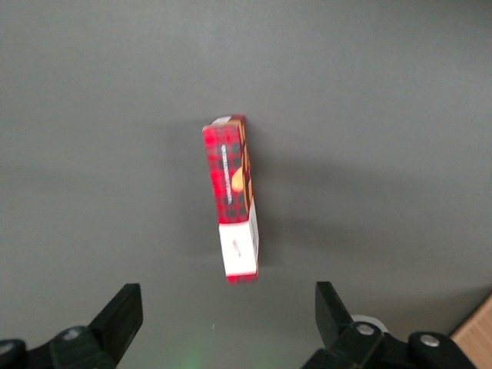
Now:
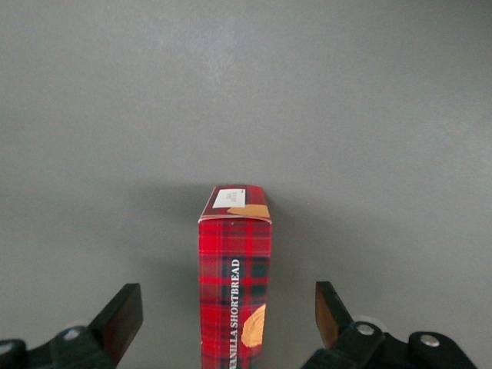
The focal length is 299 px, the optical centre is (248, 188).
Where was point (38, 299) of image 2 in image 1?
[125, 200]
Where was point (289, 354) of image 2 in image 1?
[277, 220]
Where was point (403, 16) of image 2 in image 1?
out of view
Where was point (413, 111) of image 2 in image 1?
[333, 51]
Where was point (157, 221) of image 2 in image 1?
[184, 145]
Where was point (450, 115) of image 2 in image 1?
[360, 50]
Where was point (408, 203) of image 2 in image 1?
[339, 113]
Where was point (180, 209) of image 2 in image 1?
[196, 136]
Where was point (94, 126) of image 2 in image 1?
[139, 92]
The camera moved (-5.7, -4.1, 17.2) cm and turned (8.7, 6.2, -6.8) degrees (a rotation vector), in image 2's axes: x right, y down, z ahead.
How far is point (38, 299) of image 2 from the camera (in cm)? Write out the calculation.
In image 1: (125, 200)
Lens distortion: small
With the camera's turn undone = (125, 200) rotated by (-8.7, -6.2, 6.8) degrees = (80, 230)
Shift in y = 230 - 299 = -69 px
Pixels from centre = 230 - 188 = 42 px
Depth = (focal length × move down - pixels from centre × move ahead) / shift = (299 × (-4.1) - 42 × 17.2) / (-69) = (-1225.9 - 722.4) / (-69) = -1948.3 / (-69) = 28.2 cm
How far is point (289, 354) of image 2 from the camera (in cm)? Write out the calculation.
In image 1: (277, 220)
Lens distortion: small
With the camera's turn undone = (277, 220) rotated by (-8.7, -6.2, 6.8) degrees = (238, 268)
Shift in y = 268 - 354 = -86 px
Pixels from centre = 268 - 188 = 80 px
Depth = (focal length × move down - pixels from centre × move ahead) / shift = (299 × (-4.1) - 80 × 17.2) / (-86) = (-1225.9 - 1376) / (-86) = -2601.9 / (-86) = 30.3 cm
